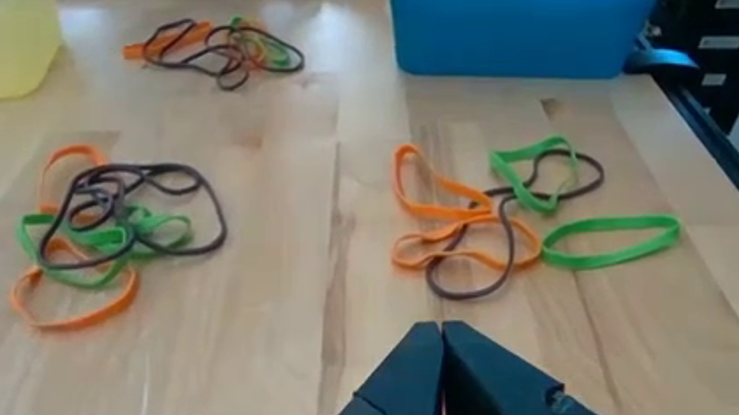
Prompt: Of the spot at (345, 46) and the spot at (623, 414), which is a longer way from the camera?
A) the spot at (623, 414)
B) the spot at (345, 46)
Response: B) the spot at (345, 46)

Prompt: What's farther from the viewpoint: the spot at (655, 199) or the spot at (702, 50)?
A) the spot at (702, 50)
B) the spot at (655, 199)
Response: A) the spot at (702, 50)

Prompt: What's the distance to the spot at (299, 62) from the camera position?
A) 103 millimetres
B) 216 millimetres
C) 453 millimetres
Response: C) 453 millimetres

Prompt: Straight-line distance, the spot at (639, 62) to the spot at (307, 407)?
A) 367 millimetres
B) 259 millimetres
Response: A) 367 millimetres

